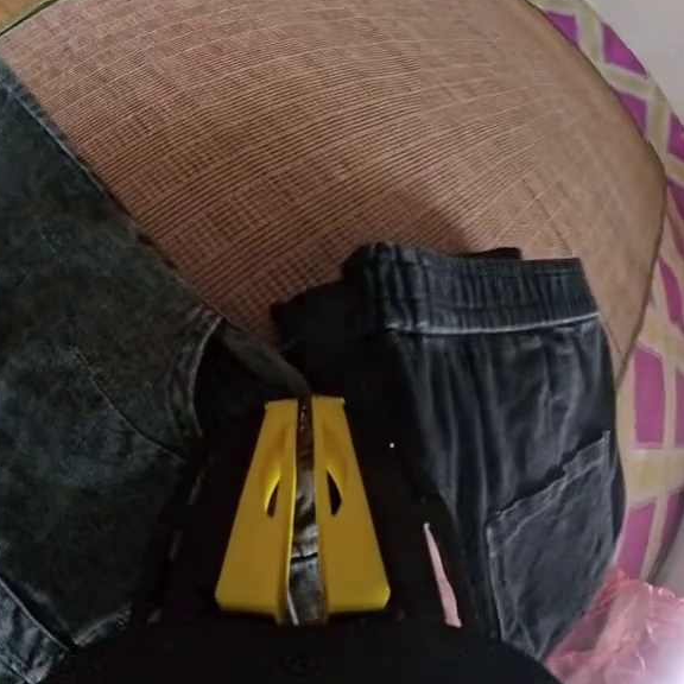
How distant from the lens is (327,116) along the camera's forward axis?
31.6 cm

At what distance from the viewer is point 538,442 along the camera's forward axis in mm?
204

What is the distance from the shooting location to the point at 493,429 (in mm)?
188

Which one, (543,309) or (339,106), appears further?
(339,106)

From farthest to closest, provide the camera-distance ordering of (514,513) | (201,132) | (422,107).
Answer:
(422,107) → (201,132) → (514,513)

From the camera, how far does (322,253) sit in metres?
0.281

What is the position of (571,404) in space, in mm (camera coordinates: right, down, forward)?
(178, 40, 226)

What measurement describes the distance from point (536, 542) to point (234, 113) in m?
0.442

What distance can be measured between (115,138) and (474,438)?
37.2 centimetres

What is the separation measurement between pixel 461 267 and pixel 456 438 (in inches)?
4.04

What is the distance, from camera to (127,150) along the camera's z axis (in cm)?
24.1

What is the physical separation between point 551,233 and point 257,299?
39.8cm

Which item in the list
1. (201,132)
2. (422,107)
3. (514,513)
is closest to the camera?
(514,513)

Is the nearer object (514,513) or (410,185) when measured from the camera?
(514,513)

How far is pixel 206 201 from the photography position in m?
0.255

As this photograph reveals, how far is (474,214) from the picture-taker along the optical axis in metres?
0.355

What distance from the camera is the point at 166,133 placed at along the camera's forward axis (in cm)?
25.7

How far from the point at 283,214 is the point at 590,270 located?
44.0 cm

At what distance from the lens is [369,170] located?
0.319 m

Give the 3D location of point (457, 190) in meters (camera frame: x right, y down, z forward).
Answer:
(0.129, -0.170, 0.354)

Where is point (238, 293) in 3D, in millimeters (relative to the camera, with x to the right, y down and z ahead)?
(-77, -38, 247)

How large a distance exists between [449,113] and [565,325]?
12.85 inches

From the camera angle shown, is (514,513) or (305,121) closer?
(514,513)
